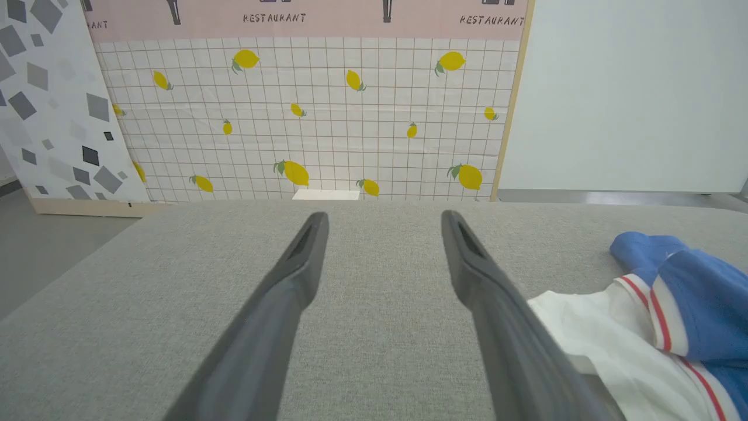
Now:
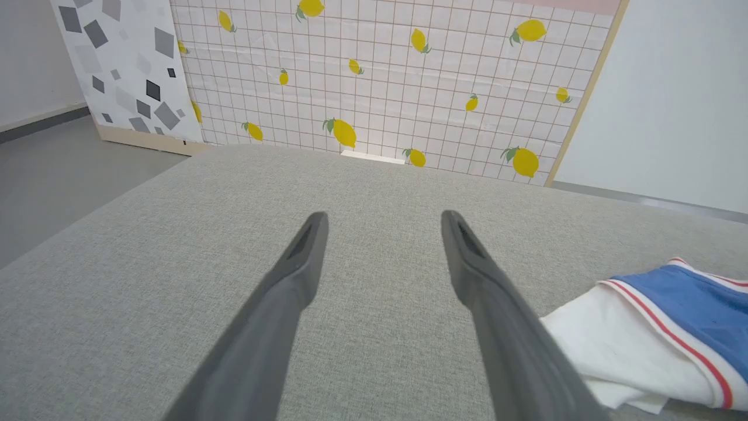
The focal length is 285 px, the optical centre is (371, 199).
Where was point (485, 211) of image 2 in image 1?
[427, 236]
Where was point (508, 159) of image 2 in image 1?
[454, 176]
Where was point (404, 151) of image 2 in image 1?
[357, 182]
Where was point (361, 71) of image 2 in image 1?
[304, 113]
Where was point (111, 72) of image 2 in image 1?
[42, 142]
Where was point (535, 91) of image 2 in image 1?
[466, 113]
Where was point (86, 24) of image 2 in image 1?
[11, 96]
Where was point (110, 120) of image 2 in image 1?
[45, 192]
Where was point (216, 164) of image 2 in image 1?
[159, 229]
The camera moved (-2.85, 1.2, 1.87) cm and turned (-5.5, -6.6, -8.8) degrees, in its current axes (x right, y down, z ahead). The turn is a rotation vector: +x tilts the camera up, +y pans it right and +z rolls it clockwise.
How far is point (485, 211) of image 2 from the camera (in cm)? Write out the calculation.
In image 1: (427, 236)
Lens distortion: small
Corrected for the turn = (427, 236) rotated by (5.5, 6.6, 8.8) degrees = (457, 220)
Shift in x = 457 - 485 = -28 px
Pixels from centre = 457 - 371 = 86 px
Depth = (focal length · move right - pixels from centre · move ahead) / shift = (285 · (-2.85) - 86 · 1.87) / (-28) = (-812.25 - 160.82) / (-28) = -973.07 / (-28) = 34.8 cm
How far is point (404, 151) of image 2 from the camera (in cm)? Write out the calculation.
In image 1: (357, 182)
Lens distortion: small
Corrected for the turn = (357, 182) rotated by (5.5, 6.6, 8.8) degrees = (395, 155)
Shift in x = 395 - 404 = -9 px, too small to triangulate
Estimated depth ≈ 96.4 cm
